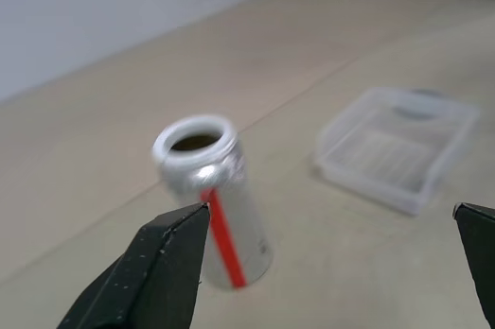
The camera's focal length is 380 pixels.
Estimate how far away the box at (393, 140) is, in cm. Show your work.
Physical size ≈ 10.7 cm
Opposite edges: (336, 116), (451, 165)
Size in the image = √((451 − 336)² + (165 − 116)²) = 125 px
Depth = focal length × physical size / size in the image = 380 × 10.7 / 125 = 32.5 cm
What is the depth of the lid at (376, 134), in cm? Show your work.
Physical size ≈ 11.0 cm
Opposite edges: (335, 117), (453, 166)
Size in the image = √((453 − 335)² + (166 − 117)²) = 128 px
Depth = focal length × physical size / size in the image = 380 × 11.0 / 128 = 32.7 cm
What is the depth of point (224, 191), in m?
0.20
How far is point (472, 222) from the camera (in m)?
0.10
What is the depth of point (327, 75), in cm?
45.0
